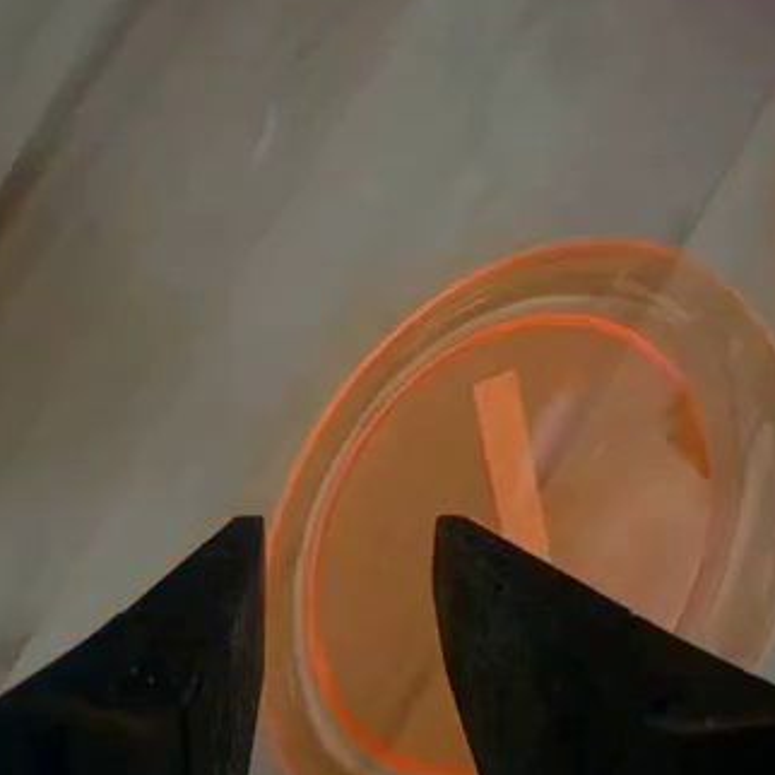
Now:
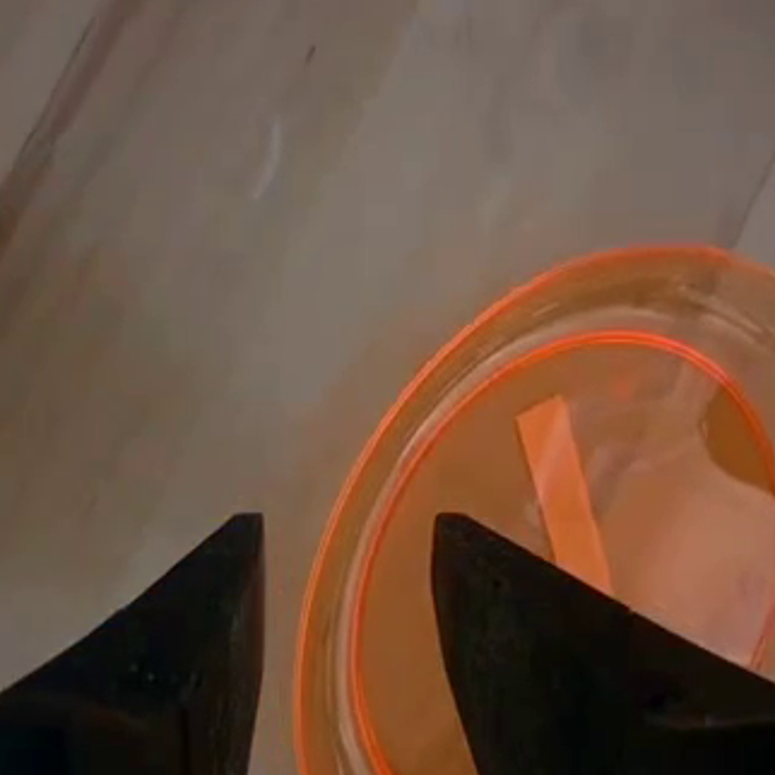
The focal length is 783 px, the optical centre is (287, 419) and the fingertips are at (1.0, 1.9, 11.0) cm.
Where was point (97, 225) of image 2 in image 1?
[106, 188]
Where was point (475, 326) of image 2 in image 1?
[438, 301]
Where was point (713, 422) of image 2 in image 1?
[654, 404]
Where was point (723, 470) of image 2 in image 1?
[659, 449]
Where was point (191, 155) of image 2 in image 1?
[194, 130]
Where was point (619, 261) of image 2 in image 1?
[577, 251]
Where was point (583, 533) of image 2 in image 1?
[526, 498]
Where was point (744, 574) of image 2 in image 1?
[672, 545]
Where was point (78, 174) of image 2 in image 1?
[91, 142]
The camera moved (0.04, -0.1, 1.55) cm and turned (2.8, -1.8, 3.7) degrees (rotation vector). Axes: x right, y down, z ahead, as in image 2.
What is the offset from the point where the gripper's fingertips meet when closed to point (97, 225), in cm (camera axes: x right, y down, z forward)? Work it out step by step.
Same point in image 1: (106, 188)
Lens distortion: small
Corrected for the turn = (106, 188) rotated by (-2.8, 1.8, -3.7) degrees = (121, 242)
Disparity in x = 121 - 97 = 24 px
Pixels from centre = 121 - 287 = -166 px
Depth = (focal length · move right - pixels from centre · move ahead) / disparity = (783 · 0.04 - (-166) · 1.55) / 24 = (31.32 - (-257.3)) / 24 = 288.62 / 24 = 12.0 cm
Right of the camera = (x - centre x) · depth / focal length = (97 - 287) · 12.0 / 783 = -2.9 cm
Down from the camera = (y - centre y) · depth / focal length = (225 - 419) · 12.0 / 783 = -3.0 cm
From the fingertips = (right, down, depth) - fingertips = (-2.9, -3.0, 12.0) - (1.0, 1.9, 11.0) = (-3.9, -4.9, 1.0) cm
Is that point where the fingertips would close? no
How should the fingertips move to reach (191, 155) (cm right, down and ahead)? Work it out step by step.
Same point in image 1: (194, 130)
Lens distortion: small
Corrected for the turn = (194, 130) rotated by (-2.8, 1.8, -3.7) degrees = (203, 179)
Disparity in y = 179 - 155 = 24 px
Pixels from centre = 179 - 419 = -240 px
Depth = (focal length · move down - pixels from centre · move ahead) / disparity = (783 · (-0.1) - (-240) · 1.55) / 24 = (-78.3 - (-372)) / 24 = 293.7 / 24 = 12.2 cm
Right of the camera = (x - centre x) · depth / focal length = (191 - 287) · 12.2 / 783 = -1.5 cm
Down from the camera = (y - centre y) · depth / focal length = (155 - 419) · 12.2 / 783 = -4.1 cm
From the fingertips = (right, down, depth) - fingertips = (-1.5, -4.1, 12.2) - (1.0, 1.9, 11.0) = (-2.5, -6.0, 1.2) cm
Is that point where the fingertips would close? no
